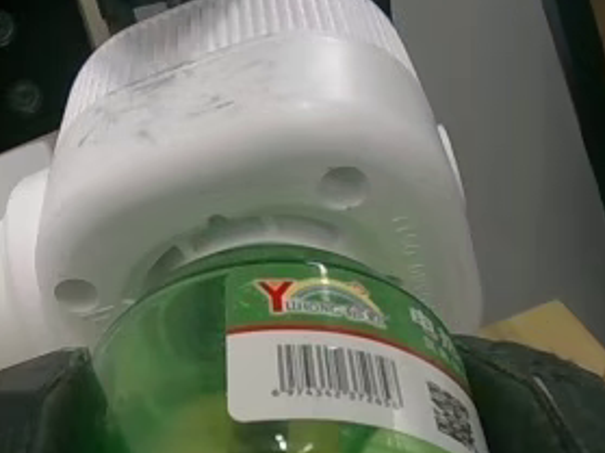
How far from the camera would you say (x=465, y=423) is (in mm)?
80

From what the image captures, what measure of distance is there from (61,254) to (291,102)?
33 millimetres

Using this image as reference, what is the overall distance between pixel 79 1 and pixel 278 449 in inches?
5.79

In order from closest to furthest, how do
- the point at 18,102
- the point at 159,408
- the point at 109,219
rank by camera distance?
the point at 159,408 < the point at 109,219 < the point at 18,102

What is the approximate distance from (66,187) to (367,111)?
0.037 meters

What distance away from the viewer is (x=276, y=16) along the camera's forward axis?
11.7 cm

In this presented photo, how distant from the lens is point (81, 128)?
113mm

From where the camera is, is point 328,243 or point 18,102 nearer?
point 328,243

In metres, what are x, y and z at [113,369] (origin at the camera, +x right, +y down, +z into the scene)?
(-0.019, 0.014, 0.085)

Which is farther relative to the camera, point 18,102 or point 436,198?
point 18,102

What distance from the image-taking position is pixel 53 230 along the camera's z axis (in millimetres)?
103

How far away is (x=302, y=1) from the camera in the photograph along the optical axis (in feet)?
0.398

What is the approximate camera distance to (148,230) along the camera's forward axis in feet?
0.339

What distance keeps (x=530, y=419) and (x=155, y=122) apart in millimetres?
56

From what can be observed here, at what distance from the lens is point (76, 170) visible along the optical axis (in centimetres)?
10.5

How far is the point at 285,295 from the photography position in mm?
84

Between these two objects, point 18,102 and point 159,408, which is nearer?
point 159,408

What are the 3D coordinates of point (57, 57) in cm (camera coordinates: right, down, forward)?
(-5.6, -3.8, 19.4)

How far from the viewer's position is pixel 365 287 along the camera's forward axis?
3.48 inches

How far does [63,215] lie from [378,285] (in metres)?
0.040

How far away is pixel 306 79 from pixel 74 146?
0.031 m

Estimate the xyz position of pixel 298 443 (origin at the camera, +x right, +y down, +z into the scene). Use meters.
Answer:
(0.000, 0.018, 0.072)

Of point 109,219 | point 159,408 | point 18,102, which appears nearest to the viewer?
point 159,408
